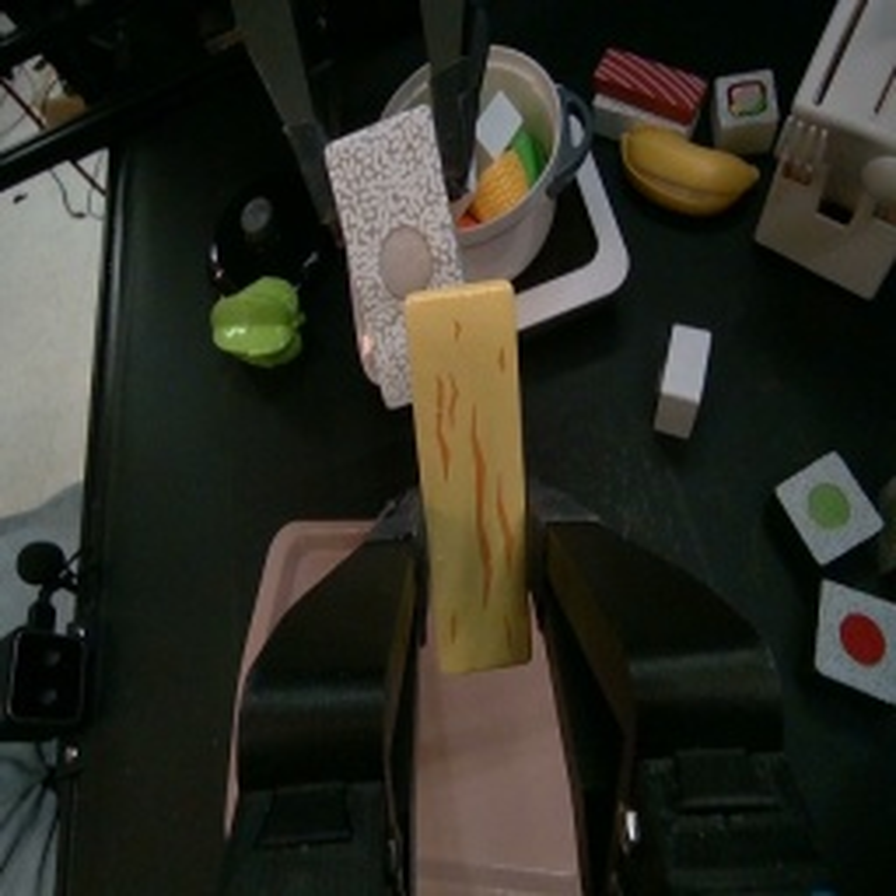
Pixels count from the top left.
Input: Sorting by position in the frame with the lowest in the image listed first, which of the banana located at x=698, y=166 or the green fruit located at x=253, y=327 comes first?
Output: The green fruit.
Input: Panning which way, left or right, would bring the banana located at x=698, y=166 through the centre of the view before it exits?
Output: Right.
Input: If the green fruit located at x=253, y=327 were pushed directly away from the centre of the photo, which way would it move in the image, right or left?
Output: Left.
